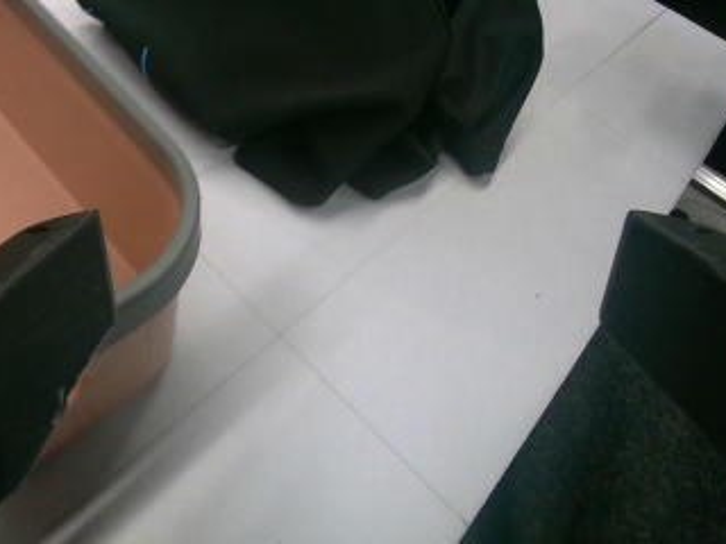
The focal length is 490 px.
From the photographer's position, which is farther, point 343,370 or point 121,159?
point 343,370

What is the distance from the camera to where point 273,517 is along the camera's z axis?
0.573 feet

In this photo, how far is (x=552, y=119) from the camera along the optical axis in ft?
1.194

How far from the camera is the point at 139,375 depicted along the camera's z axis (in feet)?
0.555

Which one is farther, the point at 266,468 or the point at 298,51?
the point at 298,51

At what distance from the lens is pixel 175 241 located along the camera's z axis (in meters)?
0.124

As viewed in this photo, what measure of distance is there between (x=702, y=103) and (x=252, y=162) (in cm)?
39.8

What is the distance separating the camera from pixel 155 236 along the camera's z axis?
0.174 meters

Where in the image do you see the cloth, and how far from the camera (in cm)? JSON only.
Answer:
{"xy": [323, 78], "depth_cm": 24.1}

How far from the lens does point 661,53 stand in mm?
466

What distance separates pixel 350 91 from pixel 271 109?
39 millimetres

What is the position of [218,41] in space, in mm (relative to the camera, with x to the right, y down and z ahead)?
(-73, -116, 243)

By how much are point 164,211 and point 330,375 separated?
9.8 centimetres

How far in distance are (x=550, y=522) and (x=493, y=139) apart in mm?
198

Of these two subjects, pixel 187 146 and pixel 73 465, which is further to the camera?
pixel 187 146

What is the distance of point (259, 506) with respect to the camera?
17.5cm

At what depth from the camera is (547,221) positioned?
0.303 m

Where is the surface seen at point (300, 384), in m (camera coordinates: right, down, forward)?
(-0.026, 0.047, 0.204)
